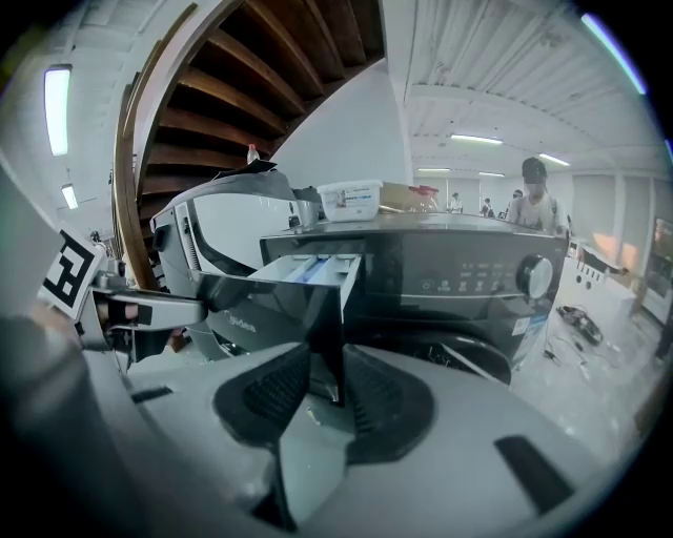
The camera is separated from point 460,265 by 17.7 centimeters.
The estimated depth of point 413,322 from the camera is 22.1 centimeters.
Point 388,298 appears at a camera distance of 22.6 centimeters.
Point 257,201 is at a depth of 47.2 centimeters.
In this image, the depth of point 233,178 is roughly 45.2 centimeters.
